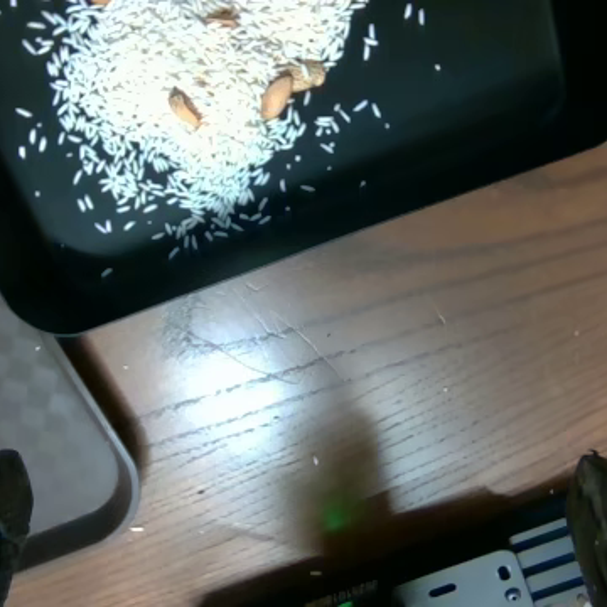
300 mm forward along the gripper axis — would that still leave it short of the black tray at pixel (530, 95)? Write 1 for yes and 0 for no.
0
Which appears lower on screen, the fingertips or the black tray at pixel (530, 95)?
the fingertips
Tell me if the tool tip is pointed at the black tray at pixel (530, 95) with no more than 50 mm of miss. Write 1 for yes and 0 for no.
0
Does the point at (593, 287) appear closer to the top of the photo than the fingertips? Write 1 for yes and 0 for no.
1
